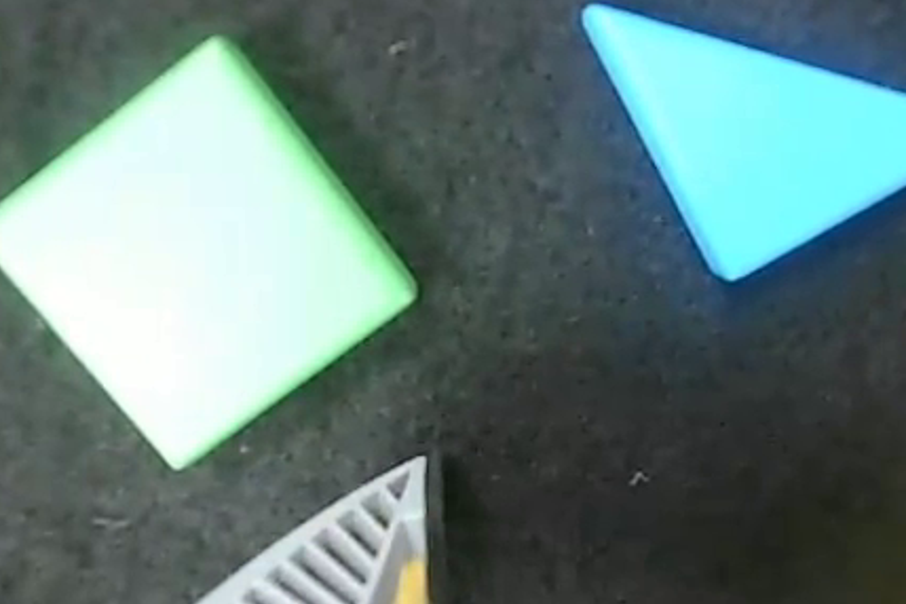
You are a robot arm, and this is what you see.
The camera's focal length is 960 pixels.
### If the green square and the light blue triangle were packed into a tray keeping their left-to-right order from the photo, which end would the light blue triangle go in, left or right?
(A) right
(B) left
A

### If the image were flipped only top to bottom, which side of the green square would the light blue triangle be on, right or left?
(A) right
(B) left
A

